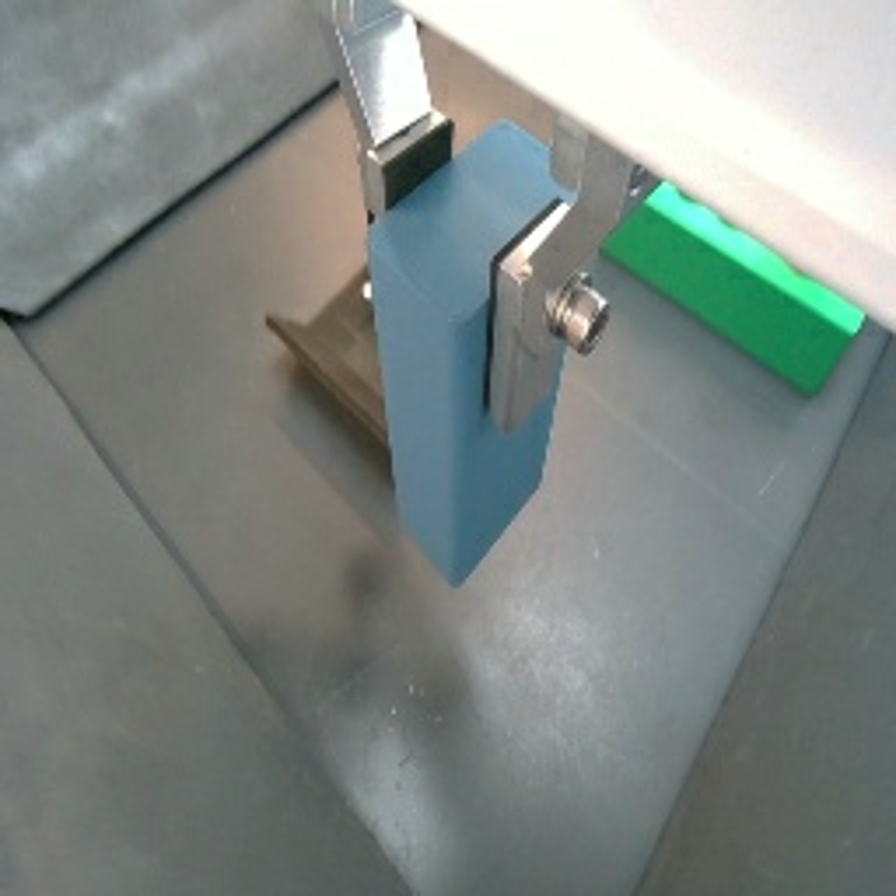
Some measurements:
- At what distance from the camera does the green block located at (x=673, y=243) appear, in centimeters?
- 38.9cm
